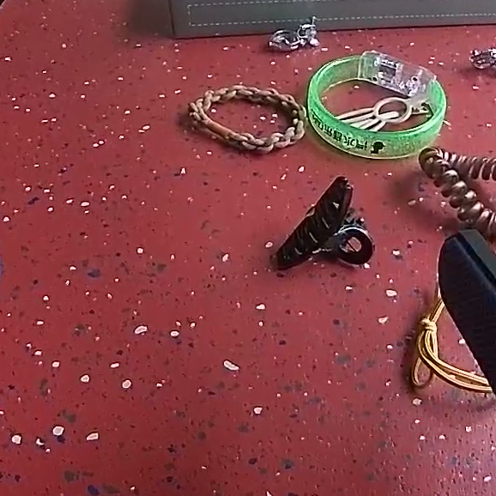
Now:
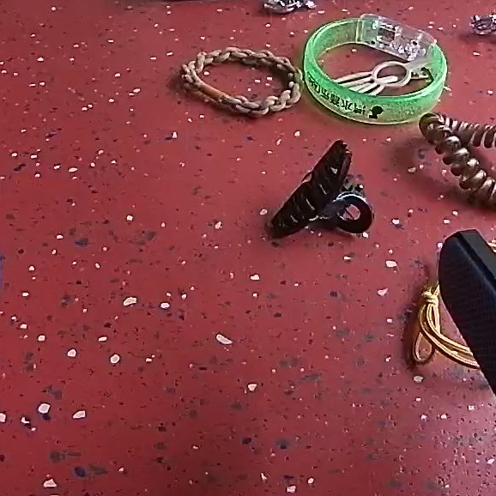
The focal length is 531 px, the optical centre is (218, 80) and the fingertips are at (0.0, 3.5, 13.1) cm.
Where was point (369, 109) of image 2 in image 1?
[370, 144]
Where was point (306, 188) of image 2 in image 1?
[309, 222]
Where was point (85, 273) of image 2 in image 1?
[98, 303]
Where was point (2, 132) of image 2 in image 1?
[15, 167]
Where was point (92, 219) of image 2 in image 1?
[104, 251]
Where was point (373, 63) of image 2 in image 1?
[375, 100]
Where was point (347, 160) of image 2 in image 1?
[348, 195]
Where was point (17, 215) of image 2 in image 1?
[31, 247]
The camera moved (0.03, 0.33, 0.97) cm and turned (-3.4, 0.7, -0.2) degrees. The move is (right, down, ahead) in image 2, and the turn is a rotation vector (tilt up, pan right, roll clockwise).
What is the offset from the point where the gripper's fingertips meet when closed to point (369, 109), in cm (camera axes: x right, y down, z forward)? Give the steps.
In image 1: (370, 144)
Lens distortion: small
With the camera's turn undone = (370, 144) rotated by (3.4, -0.7, 0.2) degrees = (362, 113)
Disparity in x = 362 − 369 = -7 px, too small to triangulate
Estimated depth ≈ 23.7 cm
Right of the camera ≈ 6.9 cm
Down from the camera ≈ 1.3 cm
From the fingertips = (right, down, depth) − fingertips = (6.9, 1.3, 23.7) − (0.0, 3.5, 13.1) = (6.9, -2.2, 10.6) cm
If I closed now, would that point be between the fingertips? no
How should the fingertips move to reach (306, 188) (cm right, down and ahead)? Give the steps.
In image 1: (309, 222)
Lens distortion: small
With the camera's turn undone = (309, 222) rotated by (3.4, -0.7, 0.2) degrees = (301, 189)
Disparity in x = 301 − 306 = -5 px, too small to triangulate
Estimated depth ≈ 19.3 cm
Right of the camera = (x − centre x) × depth / focal length = (306 − 218) × 19.3 / 531 = 3.2 cm
Down from the camera = (y − centre y) × depth / focal length = (188 − 80) × 19.3 / 531 = 3.9 cm
From the fingertips = (right, down, depth) − fingertips = (3.2, 3.9, 19.3) − (0.0, 3.5, 13.1) = (3.2, 0.4, 6.2) cm
If I closed now, would that point be between the fingertips? no
